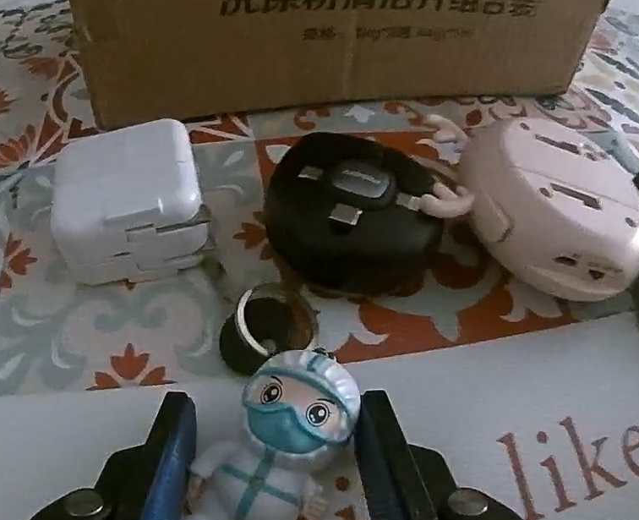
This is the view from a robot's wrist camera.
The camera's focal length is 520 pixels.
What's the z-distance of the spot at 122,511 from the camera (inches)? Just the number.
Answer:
2.8
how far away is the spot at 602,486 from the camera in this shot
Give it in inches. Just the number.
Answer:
4.8
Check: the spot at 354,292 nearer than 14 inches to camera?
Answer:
yes
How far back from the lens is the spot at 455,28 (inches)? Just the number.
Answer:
7.6
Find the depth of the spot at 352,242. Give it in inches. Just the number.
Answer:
5.5
